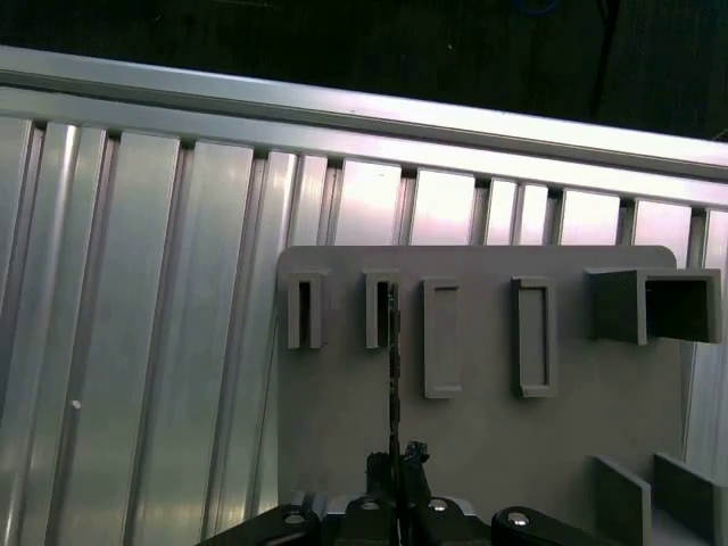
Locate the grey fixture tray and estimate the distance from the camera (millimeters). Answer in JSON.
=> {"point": [489, 456], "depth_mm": 227}
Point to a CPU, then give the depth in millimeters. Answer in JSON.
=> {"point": null, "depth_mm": null}
